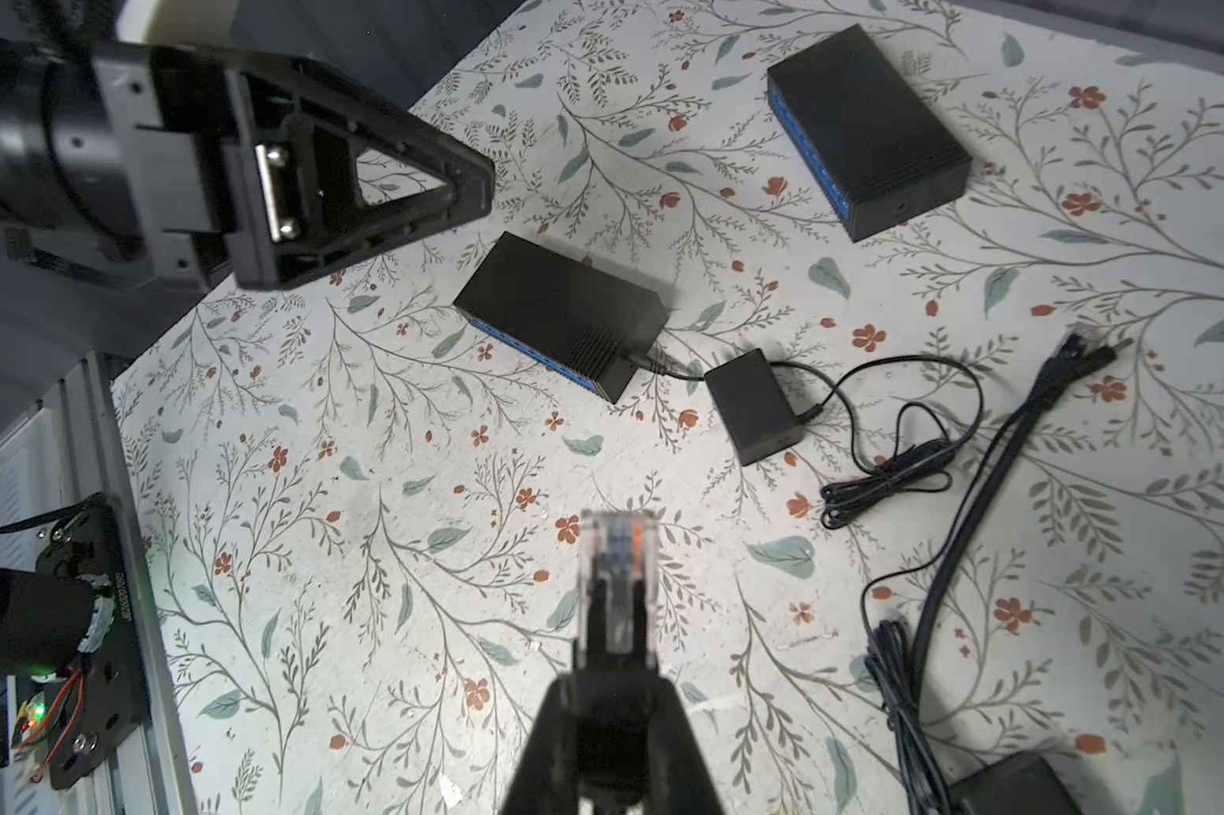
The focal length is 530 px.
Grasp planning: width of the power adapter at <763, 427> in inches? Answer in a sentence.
The power adapter at <763, 427> is approximately 1.3 in in width.
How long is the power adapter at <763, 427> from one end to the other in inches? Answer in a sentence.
The estimated length of the power adapter at <763, 427> is 2.1 in.
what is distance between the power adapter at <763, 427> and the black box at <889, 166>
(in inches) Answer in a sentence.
The distance from the power adapter at <763, 427> to the black box at <889, 166> is 6.6 in.
